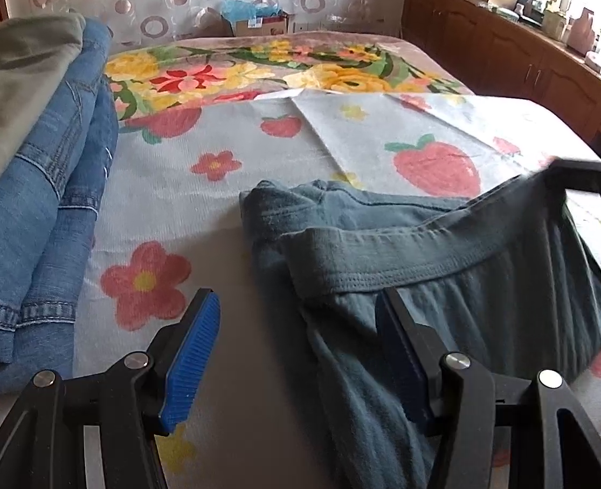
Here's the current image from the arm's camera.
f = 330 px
Find the real distance, not the image one, between the point at (312, 115) and the teal pants at (440, 280). Report lengths in centimetres. Round it. Just the number. 19
Which sits closer to the camera, the teal pants at (440, 280) or the point at (412, 181), in this frame? teal pants at (440, 280)
distance from camera to the point at (541, 147) in centimetres? Round it. Just the number. 28
Is the point at (312, 115) more in the foreground than the point at (266, 58)? yes
